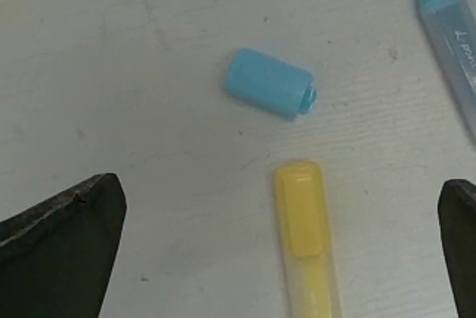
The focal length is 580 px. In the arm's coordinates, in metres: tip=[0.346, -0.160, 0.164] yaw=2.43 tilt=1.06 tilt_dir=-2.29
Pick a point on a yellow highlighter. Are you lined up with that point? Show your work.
Yellow highlighter: at (315, 315)
Going straight down, the gripper lands at: (285, 207)
Error right in the image ≈ 0.015 m
Error up in the image ≈ -0.051 m
Image right, in the arm's axes = (cos(yaw), sin(yaw)) = (cos(2.43), sin(2.43)) = (-0.757, 0.653)
Image up, in the arm's axes = (-sin(yaw), cos(yaw)) = (-0.653, -0.757)
Move = error right * image right + error up * image up = 0.015 * (-0.757, 0.653) + (-0.051) * (-0.653, -0.757) = (0.022, 0.048) m
Target = tip + move = (0.346, -0.160) + (0.022, 0.048) = (0.368, -0.112) m
Length of the move = sqrt(0.022^2 + 0.048^2) = 0.053 m
Lined up (within 0.02 m)? 0.053 >= 0.02, so no
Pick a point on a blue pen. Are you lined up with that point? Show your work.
Blue pen: at (460, 46)
Going straight down, the gripper lands at: (285, 207)
Error right in the image ≈ 0.086 m
Error up in the image ≈ 0.079 m
Image right, in the arm's axes = (cos(yaw), sin(yaw)) = (cos(2.43), sin(2.43)) = (-0.757, 0.653)
Image up, in the arm's axes = (-sin(yaw), cos(yaw)) = (-0.653, -0.757)
Move = error right * image right + error up * image up = 0.086 * (-0.757, 0.653) + 0.079 * (-0.653, -0.757) = (-0.117, -0.004) m
Target = tip + move = (0.346, -0.160) + (-0.117, -0.004) = (0.229, -0.164) m
Length of the move = sqrt((-0.117)^2 + (-0.004)^2) = 0.117 m
Lined up (within 0.02 m)? 0.117 >= 0.02, so no
